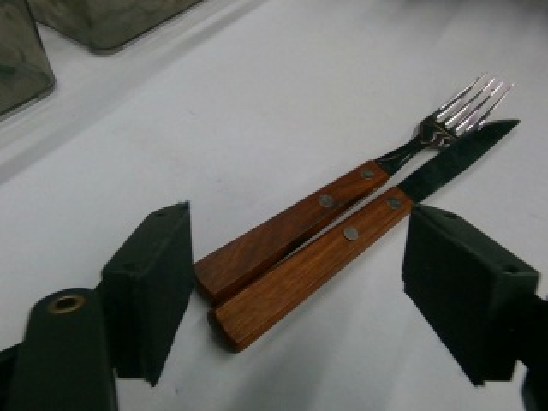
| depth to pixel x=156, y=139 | 7 inches |
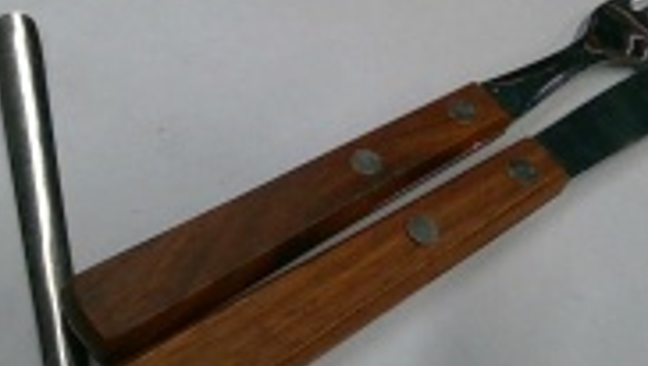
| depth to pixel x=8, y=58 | 6 inches |
